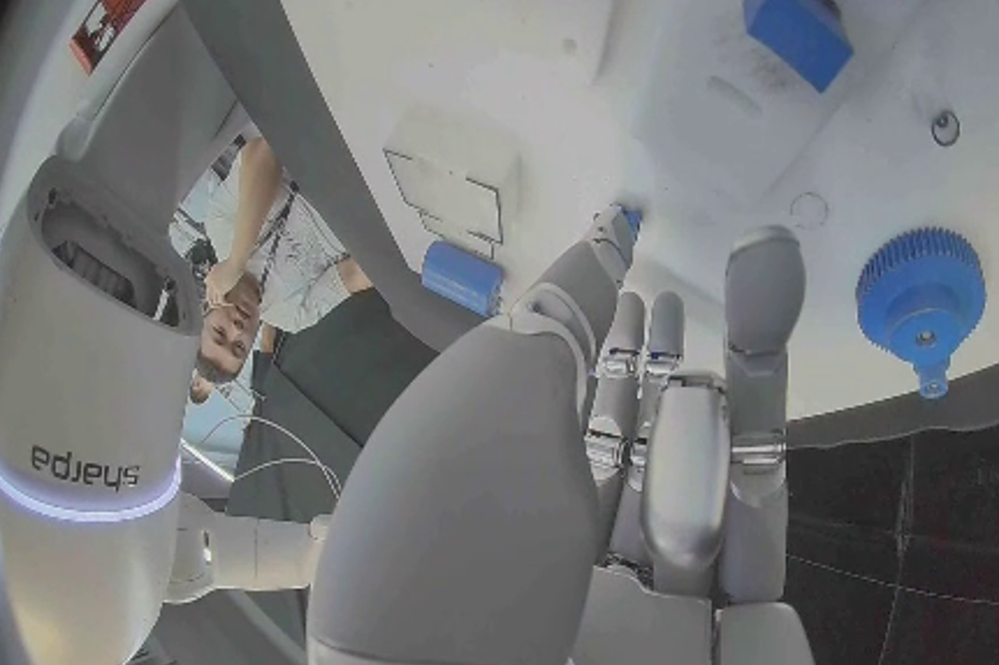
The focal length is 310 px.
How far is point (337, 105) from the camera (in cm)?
13.8
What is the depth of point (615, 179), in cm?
12.6
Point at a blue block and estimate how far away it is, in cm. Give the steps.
Position in the image: (448, 272)
Endpoints: (424, 257), (499, 295)
Apparent size = √((499 − 424)² + (295 − 257)²) = 84 px
Actual size ≈ 6.5 cm
Depth = focal length × actual size / apparent size = 310 × 6.5 / 84 = 24.0 cm
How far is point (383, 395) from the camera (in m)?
1.207
